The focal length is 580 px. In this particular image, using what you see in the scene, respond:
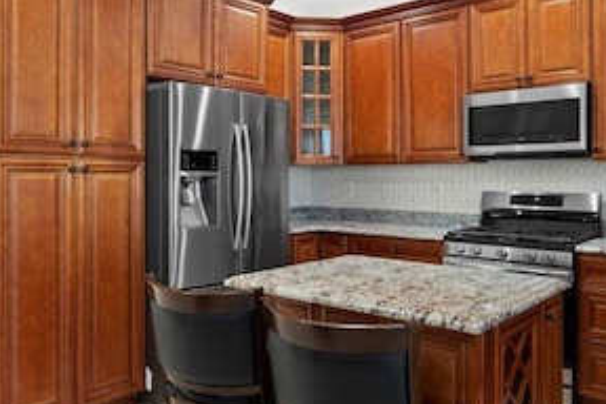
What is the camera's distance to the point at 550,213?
12.6 ft

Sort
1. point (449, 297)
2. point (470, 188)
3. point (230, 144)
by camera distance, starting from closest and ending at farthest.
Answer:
1. point (449, 297)
2. point (230, 144)
3. point (470, 188)

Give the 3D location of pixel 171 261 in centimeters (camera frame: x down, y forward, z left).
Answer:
(32, 323, 71)

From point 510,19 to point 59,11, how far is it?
2.73 meters

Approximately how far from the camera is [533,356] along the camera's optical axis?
1.90m

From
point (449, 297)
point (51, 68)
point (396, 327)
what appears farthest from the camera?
point (51, 68)

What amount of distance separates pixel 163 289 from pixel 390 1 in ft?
12.9

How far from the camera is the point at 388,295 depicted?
1.79 meters

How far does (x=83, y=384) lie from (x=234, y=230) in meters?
1.14

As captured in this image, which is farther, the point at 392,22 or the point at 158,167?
the point at 392,22

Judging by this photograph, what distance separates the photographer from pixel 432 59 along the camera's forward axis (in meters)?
4.15

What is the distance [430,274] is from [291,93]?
2907 mm

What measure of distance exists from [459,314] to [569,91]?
98.0 inches

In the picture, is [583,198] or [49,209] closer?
[49,209]

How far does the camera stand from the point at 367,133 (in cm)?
456

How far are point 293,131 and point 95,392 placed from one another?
97.3 inches

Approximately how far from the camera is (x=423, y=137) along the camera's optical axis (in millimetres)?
4231

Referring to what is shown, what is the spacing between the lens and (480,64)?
3886 mm

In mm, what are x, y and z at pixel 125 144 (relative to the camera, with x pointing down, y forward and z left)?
(-323, 3214, 966)

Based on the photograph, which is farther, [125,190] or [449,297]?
[125,190]

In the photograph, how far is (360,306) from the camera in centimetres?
170

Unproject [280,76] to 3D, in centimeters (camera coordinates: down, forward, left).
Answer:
(-103, 471, 17)

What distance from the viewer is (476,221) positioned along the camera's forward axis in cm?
430
